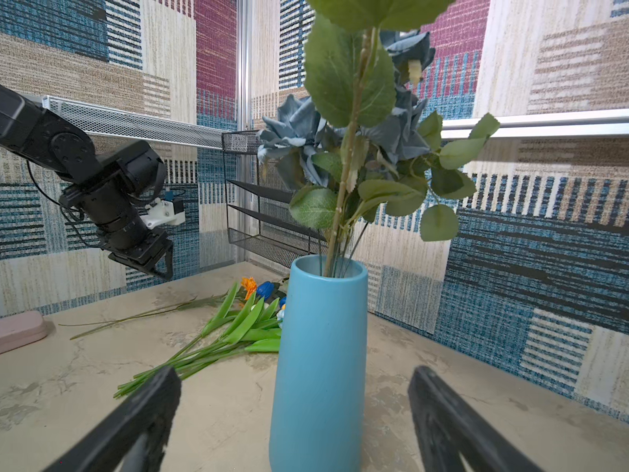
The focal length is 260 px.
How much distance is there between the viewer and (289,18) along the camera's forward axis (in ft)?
2.279

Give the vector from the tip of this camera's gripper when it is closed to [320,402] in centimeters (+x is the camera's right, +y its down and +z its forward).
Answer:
(1.3, 8.7, 14.0)

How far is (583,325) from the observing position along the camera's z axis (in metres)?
0.451

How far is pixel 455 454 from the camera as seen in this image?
0.083 metres

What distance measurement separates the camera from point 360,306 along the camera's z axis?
0.234m

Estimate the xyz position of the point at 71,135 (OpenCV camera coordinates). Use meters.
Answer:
(-0.301, -0.116, 0.303)

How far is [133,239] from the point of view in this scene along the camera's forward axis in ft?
1.301

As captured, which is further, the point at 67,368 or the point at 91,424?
the point at 67,368

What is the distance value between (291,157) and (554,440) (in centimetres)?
46.7

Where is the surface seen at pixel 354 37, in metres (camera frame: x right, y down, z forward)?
(0.023, -0.114, 0.163)

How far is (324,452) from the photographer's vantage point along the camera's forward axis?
0.802ft

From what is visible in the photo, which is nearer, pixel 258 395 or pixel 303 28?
pixel 258 395

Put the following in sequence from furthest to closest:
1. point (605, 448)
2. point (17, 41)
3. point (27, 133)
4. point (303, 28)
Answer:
point (303, 28) > point (17, 41) > point (605, 448) > point (27, 133)

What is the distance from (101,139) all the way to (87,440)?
0.722 m

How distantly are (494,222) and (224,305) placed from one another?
53.2 cm

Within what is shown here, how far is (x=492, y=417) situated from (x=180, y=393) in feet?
1.482

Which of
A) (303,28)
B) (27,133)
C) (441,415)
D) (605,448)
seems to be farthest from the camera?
(303,28)

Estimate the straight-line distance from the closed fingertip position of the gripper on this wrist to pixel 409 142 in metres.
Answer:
0.187

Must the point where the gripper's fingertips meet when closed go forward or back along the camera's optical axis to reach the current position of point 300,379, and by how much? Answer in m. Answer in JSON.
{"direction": "forward", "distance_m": 0.141}

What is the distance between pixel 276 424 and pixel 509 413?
34.1cm

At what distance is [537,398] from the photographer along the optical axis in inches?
17.08

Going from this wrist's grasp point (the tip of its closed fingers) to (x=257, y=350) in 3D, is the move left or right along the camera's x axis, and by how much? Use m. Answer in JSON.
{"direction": "left", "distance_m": 0.091}

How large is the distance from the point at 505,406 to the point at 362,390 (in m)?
0.290

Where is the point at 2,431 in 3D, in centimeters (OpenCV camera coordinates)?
(-36.6, 21.5, 28.5)

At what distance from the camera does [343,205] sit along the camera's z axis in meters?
0.219

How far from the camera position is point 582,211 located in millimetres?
437

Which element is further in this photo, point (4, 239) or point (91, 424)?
point (4, 239)
